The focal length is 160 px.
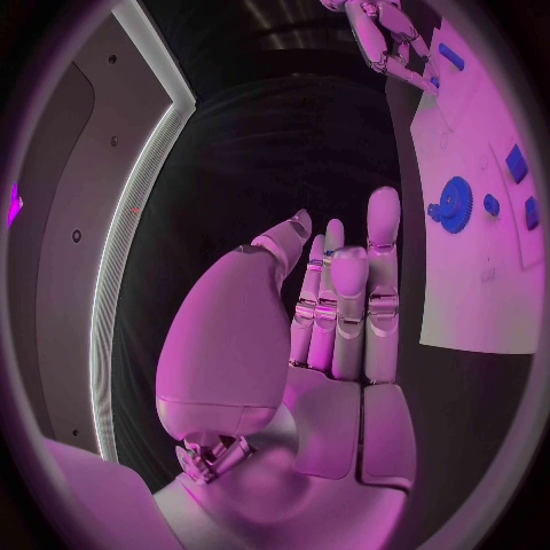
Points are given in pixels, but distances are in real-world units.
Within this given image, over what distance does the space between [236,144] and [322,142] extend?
495 mm

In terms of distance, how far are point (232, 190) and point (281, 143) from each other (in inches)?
12.70

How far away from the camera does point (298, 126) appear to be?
67.7 centimetres

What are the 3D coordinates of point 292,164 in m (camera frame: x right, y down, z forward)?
(0.074, -0.415, 0.649)

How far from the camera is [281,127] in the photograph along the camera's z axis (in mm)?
706

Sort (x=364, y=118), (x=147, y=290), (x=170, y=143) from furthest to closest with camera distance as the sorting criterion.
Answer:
(x=170, y=143), (x=147, y=290), (x=364, y=118)

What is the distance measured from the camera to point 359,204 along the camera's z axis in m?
0.544

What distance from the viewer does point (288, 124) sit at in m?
0.697

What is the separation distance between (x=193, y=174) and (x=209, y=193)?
0.244m

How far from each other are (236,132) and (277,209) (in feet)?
1.916

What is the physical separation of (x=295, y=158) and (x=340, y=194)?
0.863 feet

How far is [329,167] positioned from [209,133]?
35.67 inches

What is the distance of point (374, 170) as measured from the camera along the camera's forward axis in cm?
54.3

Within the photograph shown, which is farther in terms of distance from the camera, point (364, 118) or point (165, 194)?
point (165, 194)

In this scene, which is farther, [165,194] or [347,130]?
[165,194]

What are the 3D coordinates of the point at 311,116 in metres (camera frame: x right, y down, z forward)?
(0.189, -0.702, 0.668)

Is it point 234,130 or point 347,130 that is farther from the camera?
point 234,130

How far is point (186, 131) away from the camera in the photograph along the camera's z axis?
101.4 cm

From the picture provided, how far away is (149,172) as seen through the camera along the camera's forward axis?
0.932 meters

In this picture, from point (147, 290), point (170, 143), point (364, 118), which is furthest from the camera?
point (170, 143)

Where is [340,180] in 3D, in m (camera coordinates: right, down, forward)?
(0.274, -0.323, 0.578)

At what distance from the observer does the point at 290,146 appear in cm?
67.0

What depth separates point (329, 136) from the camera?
0.621 m
